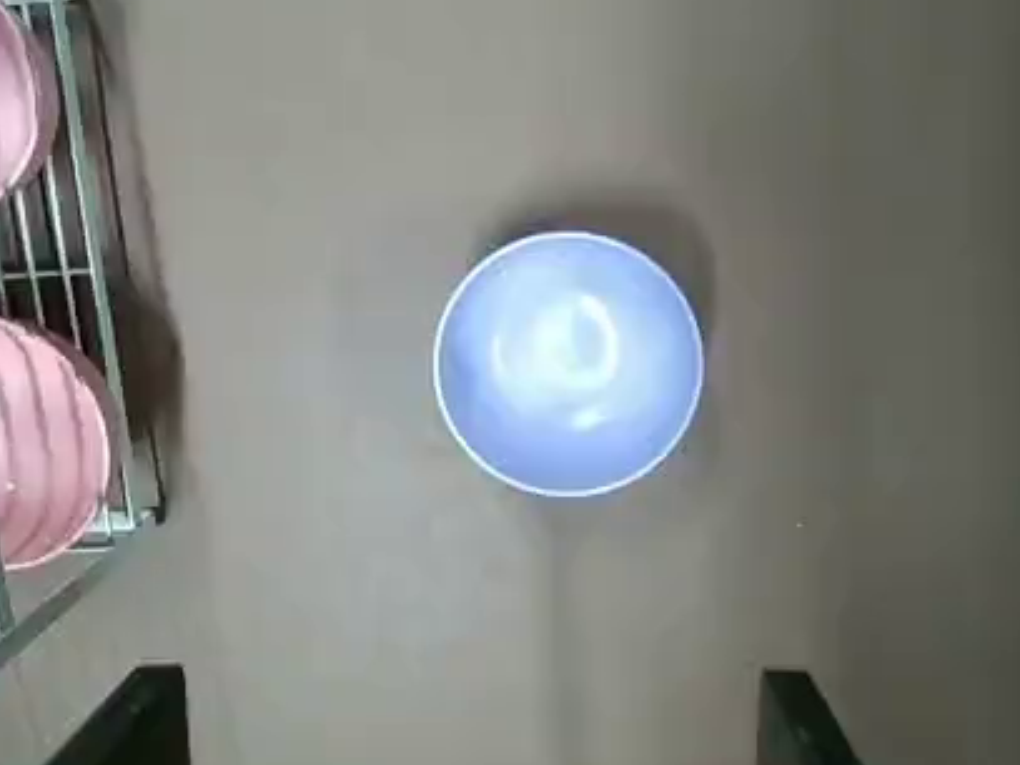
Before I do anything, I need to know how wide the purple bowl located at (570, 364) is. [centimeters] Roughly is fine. 14
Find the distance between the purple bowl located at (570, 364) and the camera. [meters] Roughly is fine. 0.53
